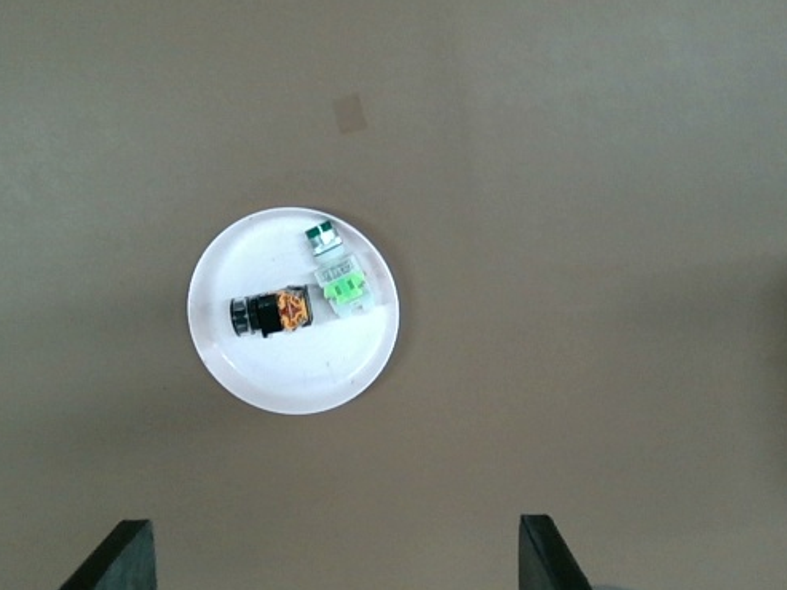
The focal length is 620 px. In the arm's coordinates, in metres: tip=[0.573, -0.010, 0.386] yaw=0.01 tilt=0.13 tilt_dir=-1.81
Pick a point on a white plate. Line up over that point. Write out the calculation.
White plate: at (313, 369)
Where the gripper would land: (381, 275)
Offset right in the image ≈ -0.064 m
Offset up in the image ≈ -0.087 m
Image right, in the arm's axes = (cos(yaw), sin(yaw)) = (cos(0.01), sin(0.01)) = (1.000, 0.010)
Image up, in the arm's axes = (-sin(yaw), cos(yaw)) = (-0.010, 1.000)
Move = offset right * image right + offset up * image up = -0.064 * (1.000, 0.010) + (-0.087) * (-0.010, 1.000) = (-0.063, -0.088) m
New position = tip + move = (0.573, -0.010) + (-0.063, -0.088) = (0.510, -0.098) m
Distance to move = sqrt((-0.063)^2 + (-0.088)^2) = 0.108 m
Lined up to begin with (within 0.02 m)? 0.108 >= 0.02, so no
